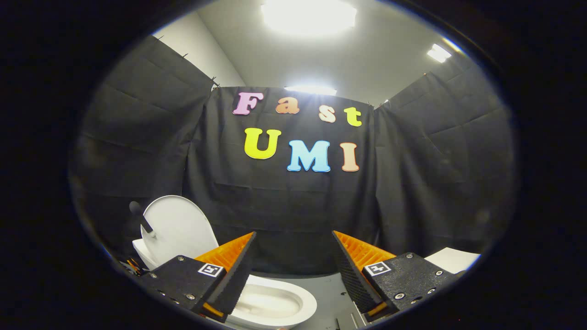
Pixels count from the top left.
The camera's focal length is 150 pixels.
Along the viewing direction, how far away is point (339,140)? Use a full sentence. Looking through the camera, point (339,140) is about 1.311 m away.
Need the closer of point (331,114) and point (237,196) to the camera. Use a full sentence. Depth-wise, of point (331,114) and point (237,196), the nearer is point (237,196).
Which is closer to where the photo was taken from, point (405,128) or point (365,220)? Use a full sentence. Looking at point (405,128) and point (365,220), what sits nearer the lens is point (405,128).
